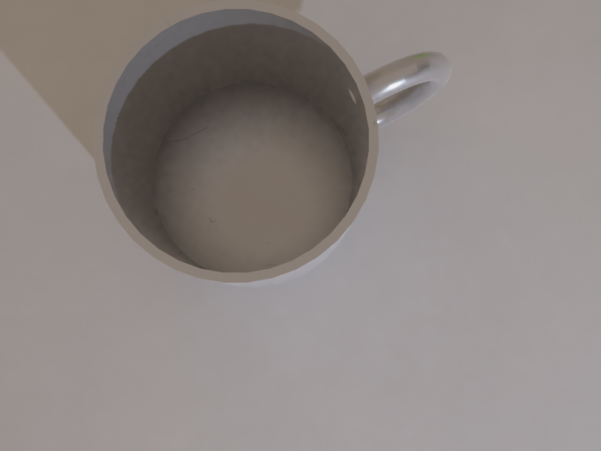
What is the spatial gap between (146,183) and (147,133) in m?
0.023

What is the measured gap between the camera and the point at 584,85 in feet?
1.458

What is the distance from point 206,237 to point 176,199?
0.065 ft

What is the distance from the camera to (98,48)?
0.446 m

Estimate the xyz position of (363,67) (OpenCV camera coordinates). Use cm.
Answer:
(2.6, -6.6, 44.5)

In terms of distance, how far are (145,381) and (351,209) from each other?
152 mm

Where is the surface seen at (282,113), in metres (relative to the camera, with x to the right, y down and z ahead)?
(-0.007, -0.046, 0.440)

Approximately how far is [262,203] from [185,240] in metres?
0.035

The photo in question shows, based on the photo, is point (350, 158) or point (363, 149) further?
point (350, 158)

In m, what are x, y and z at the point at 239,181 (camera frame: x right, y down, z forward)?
(-0.025, -0.018, 0.438)

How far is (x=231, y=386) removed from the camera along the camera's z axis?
436 millimetres

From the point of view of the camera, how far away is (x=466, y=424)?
43.5 cm

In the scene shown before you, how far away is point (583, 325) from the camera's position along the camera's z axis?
0.437m

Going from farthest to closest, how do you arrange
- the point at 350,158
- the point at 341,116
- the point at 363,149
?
the point at 350,158
the point at 341,116
the point at 363,149

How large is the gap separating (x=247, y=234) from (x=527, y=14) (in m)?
0.149

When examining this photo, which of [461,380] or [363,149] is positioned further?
[461,380]

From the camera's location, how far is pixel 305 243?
17.16 inches

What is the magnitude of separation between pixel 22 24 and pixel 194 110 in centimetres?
8.2

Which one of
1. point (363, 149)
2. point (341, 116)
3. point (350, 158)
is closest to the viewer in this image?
point (363, 149)

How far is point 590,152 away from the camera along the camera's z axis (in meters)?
0.442

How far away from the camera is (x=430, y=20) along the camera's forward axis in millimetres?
447

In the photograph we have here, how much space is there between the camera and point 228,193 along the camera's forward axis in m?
0.437
